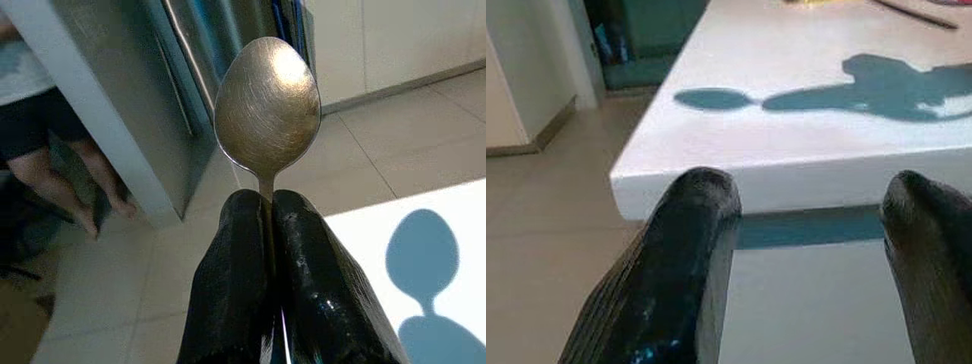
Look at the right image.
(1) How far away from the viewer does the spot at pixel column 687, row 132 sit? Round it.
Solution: around 0.35 m
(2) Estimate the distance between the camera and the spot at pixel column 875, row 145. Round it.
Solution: around 0.30 m
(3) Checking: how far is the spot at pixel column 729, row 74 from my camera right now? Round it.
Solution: around 0.44 m
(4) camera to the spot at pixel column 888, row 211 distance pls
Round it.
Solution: around 0.10 m
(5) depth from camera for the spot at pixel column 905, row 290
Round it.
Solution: around 0.09 m
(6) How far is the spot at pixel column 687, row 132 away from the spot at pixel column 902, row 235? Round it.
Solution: around 0.27 m
